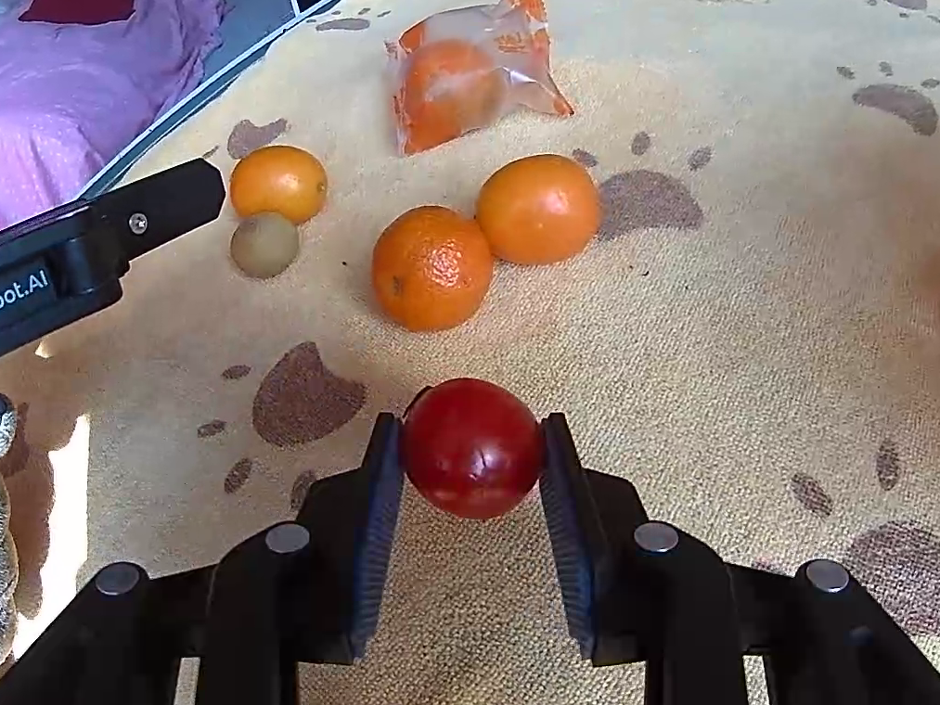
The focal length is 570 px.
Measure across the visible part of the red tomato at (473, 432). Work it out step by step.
True size ~ 2.9 cm
Opposite edges: (464, 517), (479, 381)
Size in the image = sqrt((479 - 464)**2 + (517 - 381)**2) = 137 px
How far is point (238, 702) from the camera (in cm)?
4.7
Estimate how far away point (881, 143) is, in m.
0.19
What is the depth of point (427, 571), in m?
0.14
